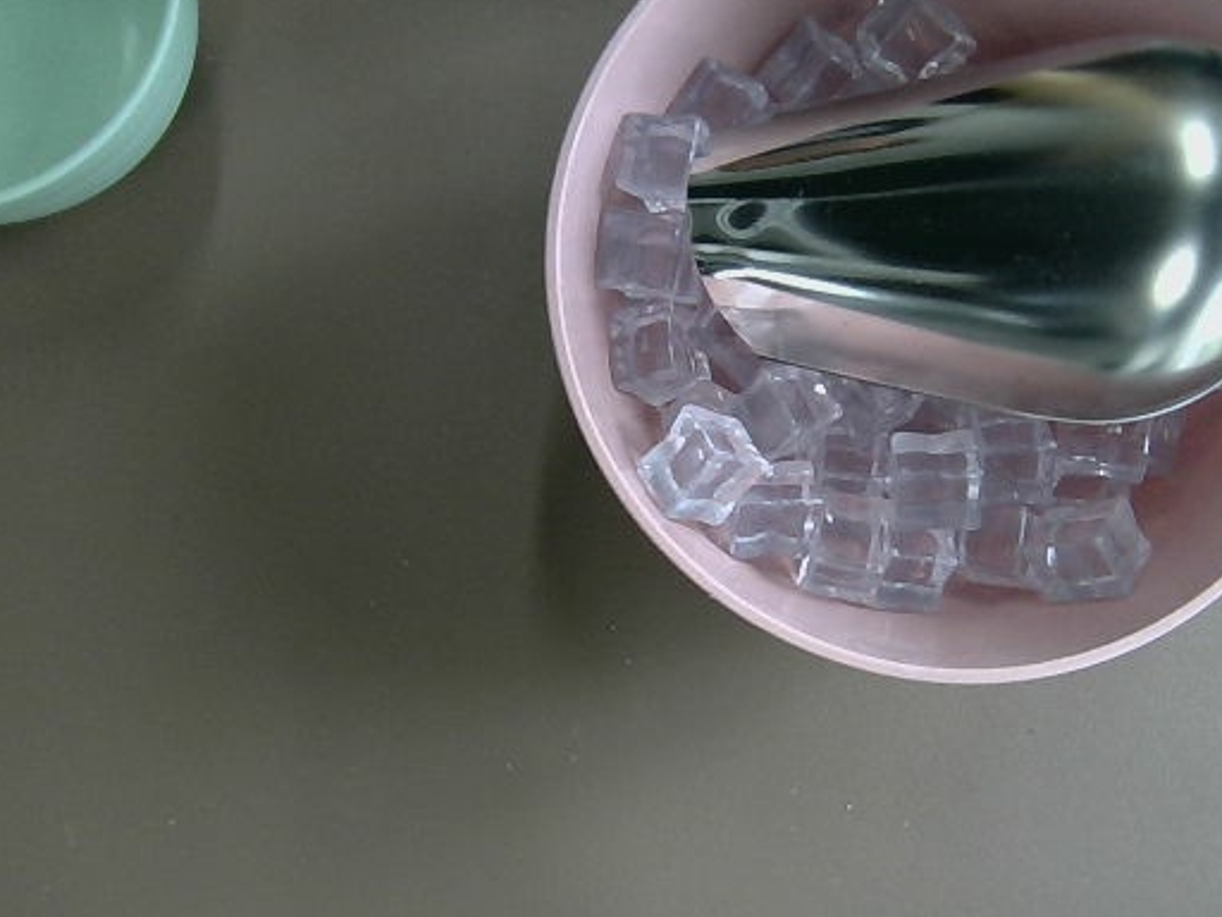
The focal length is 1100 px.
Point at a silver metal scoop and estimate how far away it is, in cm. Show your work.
Location: (1072, 237)
Edge pixels: (1050, 58), (1128, 419)
Size in pixels = sqrt((1128 - 1050)^2 + (419 - 58)^2) = 369 px
True size ≈ 8.7 cm
Distance = focal length * true size / size in pixels = 1100 * 8.7 / 369 = 25.9 cm
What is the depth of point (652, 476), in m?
0.281
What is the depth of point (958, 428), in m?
0.297
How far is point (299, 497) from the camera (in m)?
0.344
